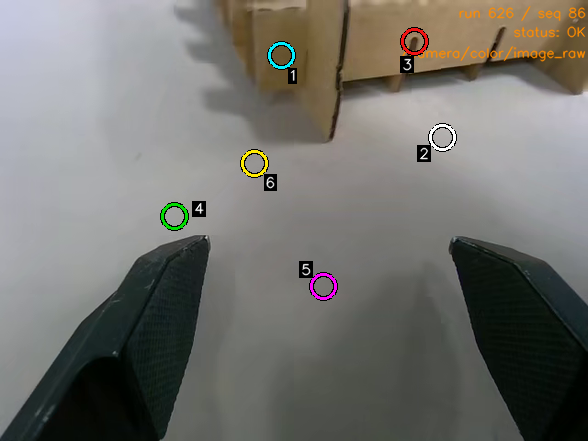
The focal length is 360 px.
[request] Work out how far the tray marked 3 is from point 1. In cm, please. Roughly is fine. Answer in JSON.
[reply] {"answer_cm": 6}
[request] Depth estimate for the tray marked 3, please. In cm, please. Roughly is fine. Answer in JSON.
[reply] {"answer_cm": 15}
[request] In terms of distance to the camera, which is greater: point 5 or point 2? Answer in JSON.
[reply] {"answer": "point 2"}
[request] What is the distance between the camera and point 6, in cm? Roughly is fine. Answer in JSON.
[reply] {"answer_cm": 13}
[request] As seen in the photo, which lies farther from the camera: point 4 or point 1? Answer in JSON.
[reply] {"answer": "point 1"}
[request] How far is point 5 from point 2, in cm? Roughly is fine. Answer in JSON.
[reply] {"answer_cm": 8}
